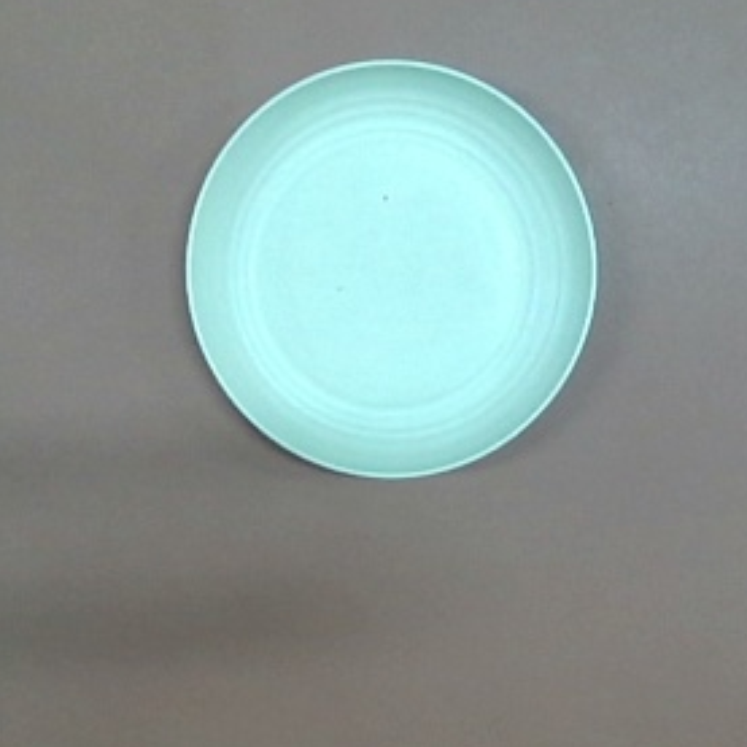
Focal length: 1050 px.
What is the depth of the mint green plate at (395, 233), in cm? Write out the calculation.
Physical size: about 22.5 cm
Edges: (391, 63), (391, 475)
Apparent size = 475 - 63 = 412 px
Depth = focal length * physical size / apparent size = 1050 * 22.5 / 412 = 57.3 cm
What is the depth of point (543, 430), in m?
0.611
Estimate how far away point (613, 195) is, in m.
0.586
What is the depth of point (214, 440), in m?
0.611
